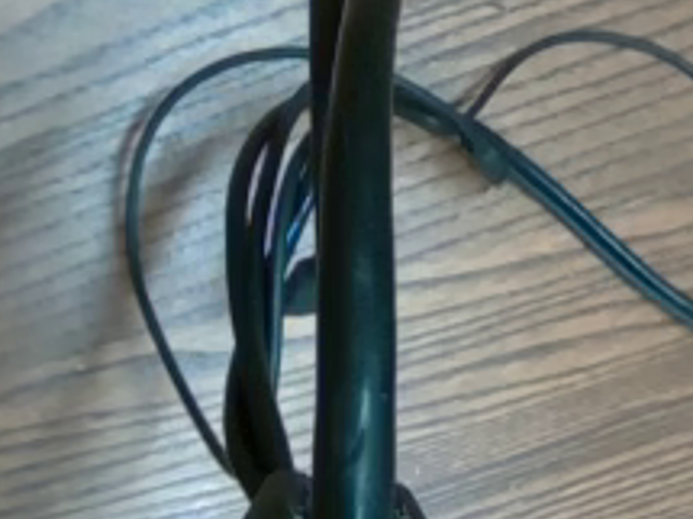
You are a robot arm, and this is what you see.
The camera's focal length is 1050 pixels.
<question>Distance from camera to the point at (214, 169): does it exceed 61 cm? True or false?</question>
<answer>False</answer>
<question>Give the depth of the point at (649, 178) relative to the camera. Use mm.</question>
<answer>Depth: 381 mm.</answer>
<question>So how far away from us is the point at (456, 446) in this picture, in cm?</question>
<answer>I'd say 36.4 cm.</answer>
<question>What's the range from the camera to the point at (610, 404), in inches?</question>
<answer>Looks like 15.0 in.</answer>
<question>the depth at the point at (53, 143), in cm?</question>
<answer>I'd estimate 32.2 cm.</answer>
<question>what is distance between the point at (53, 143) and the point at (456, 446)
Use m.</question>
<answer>Somewhere around 0.167 m.</answer>
